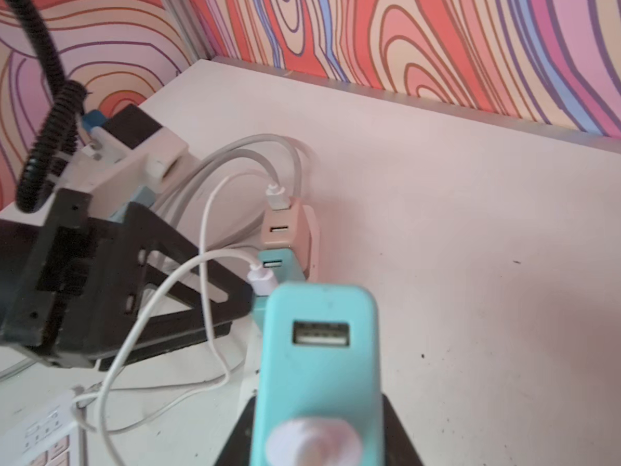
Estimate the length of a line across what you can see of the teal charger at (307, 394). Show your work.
Physical span ≈ 2.6 cm
Endpoints: (258, 391), (381, 400)
Apparent span = √((381 − 258)² + (400 − 391)²) = 123 px
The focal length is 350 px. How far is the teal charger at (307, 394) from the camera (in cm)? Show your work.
Distance from the camera = focal length × physical span / apparent span = 350 × 2.6 / 123 = 7.4 cm
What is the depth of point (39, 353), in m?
0.15
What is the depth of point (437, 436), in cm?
19.7
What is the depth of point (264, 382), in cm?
7.4
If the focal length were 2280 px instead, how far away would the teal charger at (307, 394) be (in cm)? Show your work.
Distance from the camera = focal length × physical span / apparent span = 2280 × 2.6 / 123 = 48.2 cm
